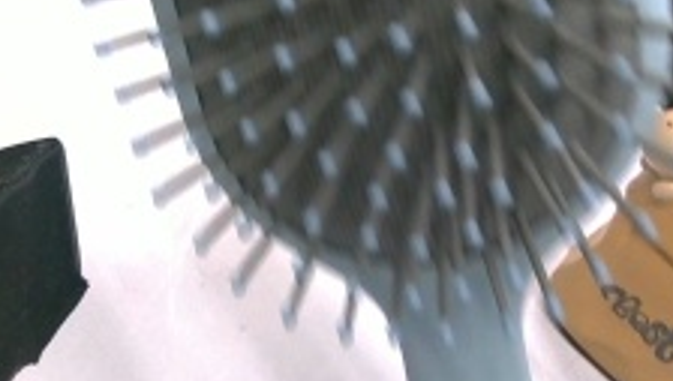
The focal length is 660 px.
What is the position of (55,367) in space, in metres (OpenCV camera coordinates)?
(-0.085, 0.053, 0.202)

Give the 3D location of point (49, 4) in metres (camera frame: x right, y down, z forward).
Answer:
(-0.170, -0.111, 0.380)

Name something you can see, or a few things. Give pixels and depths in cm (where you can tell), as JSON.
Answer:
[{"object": "bear cup", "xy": [668, 292], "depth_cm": 22.1}, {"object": "hairbrush", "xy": [383, 40]}]

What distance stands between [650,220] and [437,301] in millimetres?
143

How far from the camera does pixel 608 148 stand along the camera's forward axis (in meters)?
0.095

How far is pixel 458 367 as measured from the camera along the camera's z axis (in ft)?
0.375

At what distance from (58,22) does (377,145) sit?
0.326m

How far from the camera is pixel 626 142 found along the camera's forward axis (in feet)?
0.310

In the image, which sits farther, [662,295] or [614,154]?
[662,295]

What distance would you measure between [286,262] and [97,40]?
0.618 ft

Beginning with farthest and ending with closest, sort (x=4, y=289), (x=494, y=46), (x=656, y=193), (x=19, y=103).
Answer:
(x=19, y=103)
(x=656, y=193)
(x=494, y=46)
(x=4, y=289)

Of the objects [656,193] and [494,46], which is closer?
[494,46]

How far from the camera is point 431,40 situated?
0.094m

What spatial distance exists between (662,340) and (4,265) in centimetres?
21.7

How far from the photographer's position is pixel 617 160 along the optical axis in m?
0.095

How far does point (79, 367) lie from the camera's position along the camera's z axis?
0.203 m

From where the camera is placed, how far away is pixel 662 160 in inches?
8.04

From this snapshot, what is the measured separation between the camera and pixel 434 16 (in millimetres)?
93
